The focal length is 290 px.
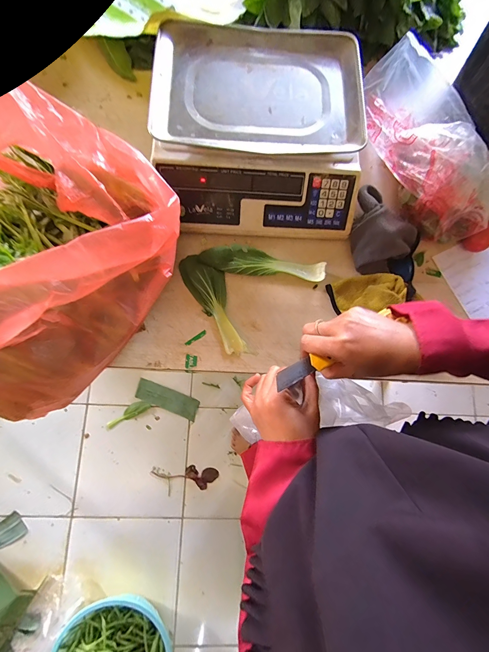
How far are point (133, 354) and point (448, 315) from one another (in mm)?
421

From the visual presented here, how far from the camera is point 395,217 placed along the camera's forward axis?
20.51 inches

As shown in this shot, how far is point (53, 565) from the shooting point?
1.013 meters

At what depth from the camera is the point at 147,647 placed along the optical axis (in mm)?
911

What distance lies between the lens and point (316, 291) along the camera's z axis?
51.1 cm

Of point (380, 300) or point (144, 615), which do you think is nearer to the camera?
point (380, 300)

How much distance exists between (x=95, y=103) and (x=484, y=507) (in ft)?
2.592

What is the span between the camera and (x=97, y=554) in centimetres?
102.1

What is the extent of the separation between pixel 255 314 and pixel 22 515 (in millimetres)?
1218

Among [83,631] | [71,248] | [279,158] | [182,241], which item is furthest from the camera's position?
[83,631]

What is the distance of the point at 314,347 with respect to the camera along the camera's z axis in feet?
0.961

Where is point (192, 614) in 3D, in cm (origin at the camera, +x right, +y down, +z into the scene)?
(-18.6, 102.6, 102.8)

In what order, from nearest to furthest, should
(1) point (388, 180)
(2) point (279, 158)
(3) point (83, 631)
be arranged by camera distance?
1. (2) point (279, 158)
2. (1) point (388, 180)
3. (3) point (83, 631)

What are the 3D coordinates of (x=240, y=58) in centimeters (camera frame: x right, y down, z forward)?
(-0.6, -44.8, 48.4)

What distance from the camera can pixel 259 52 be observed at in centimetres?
48.5

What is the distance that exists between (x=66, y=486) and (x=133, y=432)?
32.2 centimetres

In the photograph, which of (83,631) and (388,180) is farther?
(83,631)

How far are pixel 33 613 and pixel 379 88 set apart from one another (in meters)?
1.727

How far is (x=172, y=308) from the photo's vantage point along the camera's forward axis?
19.13 inches

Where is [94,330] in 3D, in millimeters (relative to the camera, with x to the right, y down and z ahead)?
(-192, 6, 369)

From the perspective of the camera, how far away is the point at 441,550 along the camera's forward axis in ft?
0.408

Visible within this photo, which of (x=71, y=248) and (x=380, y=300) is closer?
(x=71, y=248)

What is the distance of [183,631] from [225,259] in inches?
51.25
